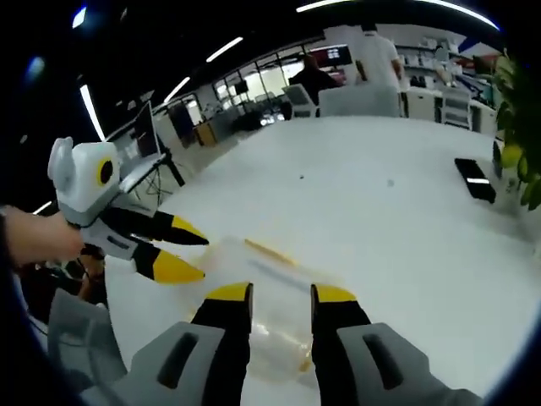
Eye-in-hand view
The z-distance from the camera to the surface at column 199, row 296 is 241 mm.
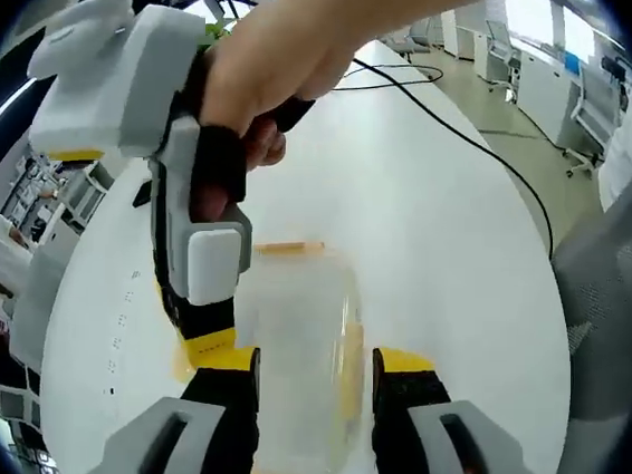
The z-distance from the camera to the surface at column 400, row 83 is 497 mm.
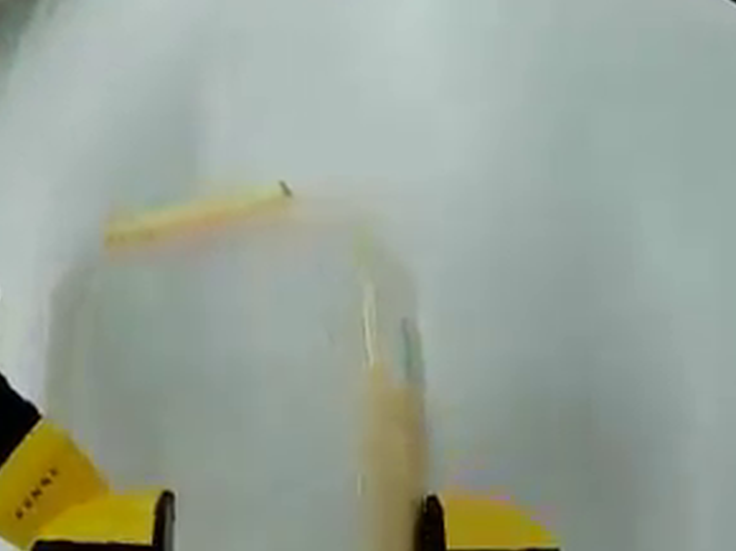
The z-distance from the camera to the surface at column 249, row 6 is 284 mm.
